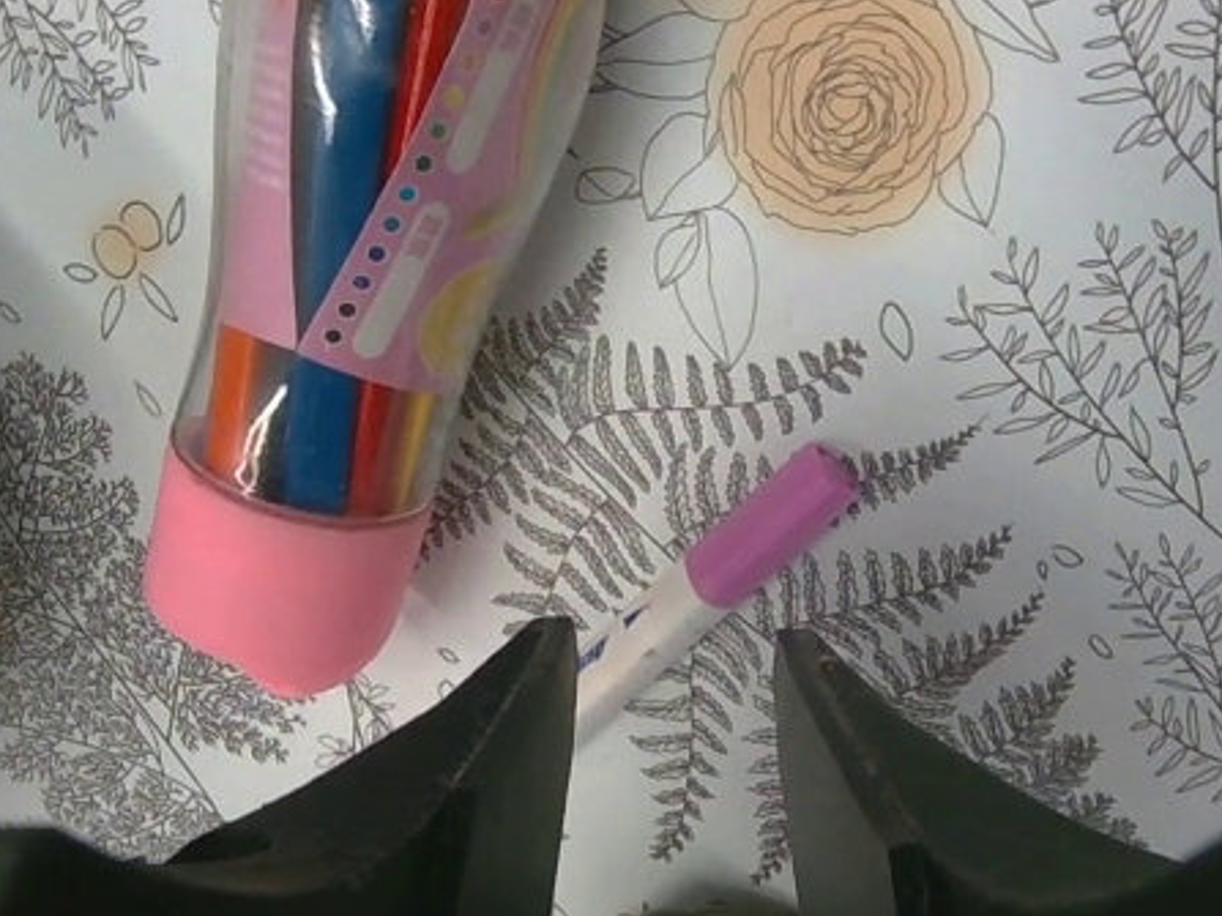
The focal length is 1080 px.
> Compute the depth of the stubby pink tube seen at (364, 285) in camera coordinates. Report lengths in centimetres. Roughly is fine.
Its depth is about 15 centimetres.
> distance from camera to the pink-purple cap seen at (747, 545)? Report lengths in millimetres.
Its depth is about 178 millimetres.
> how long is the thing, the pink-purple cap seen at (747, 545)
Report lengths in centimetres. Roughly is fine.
I make the pink-purple cap seen at (747, 545) about 3 centimetres.
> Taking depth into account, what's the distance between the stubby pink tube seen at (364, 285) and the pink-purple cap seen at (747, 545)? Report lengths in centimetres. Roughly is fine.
It's about 7 centimetres.
